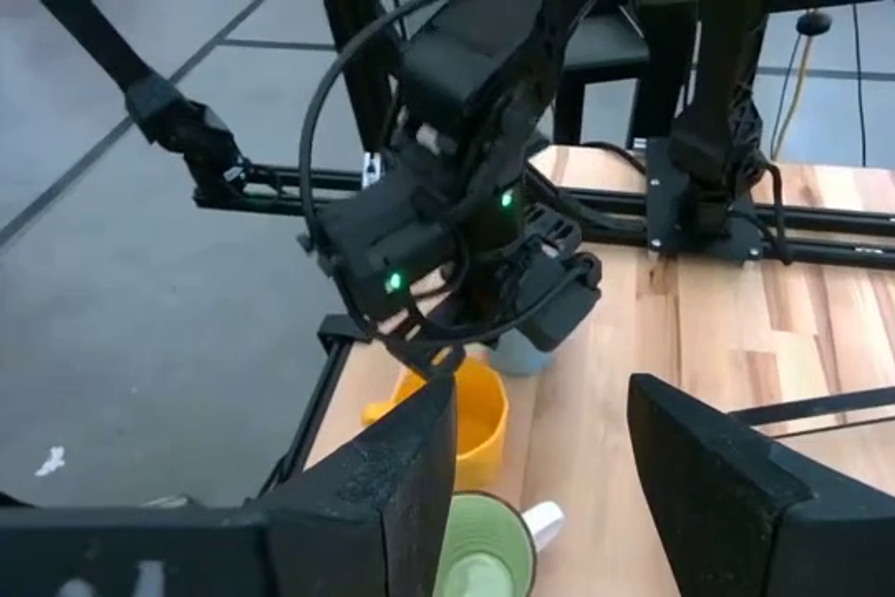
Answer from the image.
1. Sideways and up-down adjustment to point the claw at the orange mug seen at (481, 403) (m)? Format: JSON Use signs: + is left and down.
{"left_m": 0.025, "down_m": 0.178}
2. Still short of the orange mug seen at (481, 403) after the jaws advance 0.5 meters straight ahead? Format: JSON
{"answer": false}
